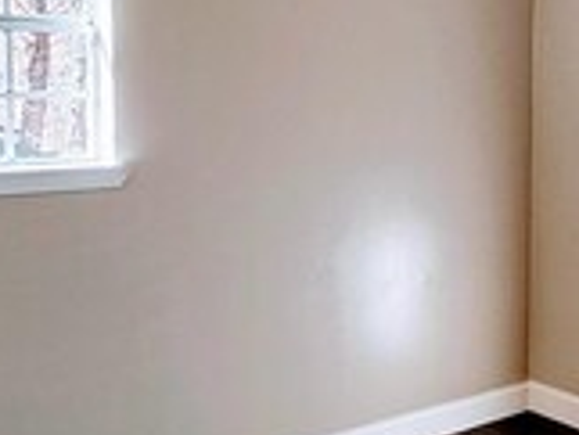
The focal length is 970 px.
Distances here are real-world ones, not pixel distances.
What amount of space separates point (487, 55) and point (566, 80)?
0.36 metres

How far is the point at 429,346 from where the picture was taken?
4114 millimetres

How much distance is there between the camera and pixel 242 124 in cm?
357

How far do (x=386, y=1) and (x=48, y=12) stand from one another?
119 cm

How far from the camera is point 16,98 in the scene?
332 centimetres

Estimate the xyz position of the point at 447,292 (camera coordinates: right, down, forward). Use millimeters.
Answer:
(678, 321, 4118)

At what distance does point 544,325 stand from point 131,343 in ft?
5.78

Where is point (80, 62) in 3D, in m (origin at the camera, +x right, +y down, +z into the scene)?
(-0.61, -0.51, 3.41)

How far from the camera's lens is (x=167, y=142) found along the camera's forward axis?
3447mm

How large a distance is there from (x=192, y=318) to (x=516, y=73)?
5.53 feet

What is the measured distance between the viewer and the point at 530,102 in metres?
4.21

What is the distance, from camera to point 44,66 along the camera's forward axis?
3.35 m

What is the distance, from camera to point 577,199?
4009 mm

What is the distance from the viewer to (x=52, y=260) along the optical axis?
11.0 ft

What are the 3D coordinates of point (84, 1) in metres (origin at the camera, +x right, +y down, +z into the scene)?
(-0.60, -0.70, 3.37)

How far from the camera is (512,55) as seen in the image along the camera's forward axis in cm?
412
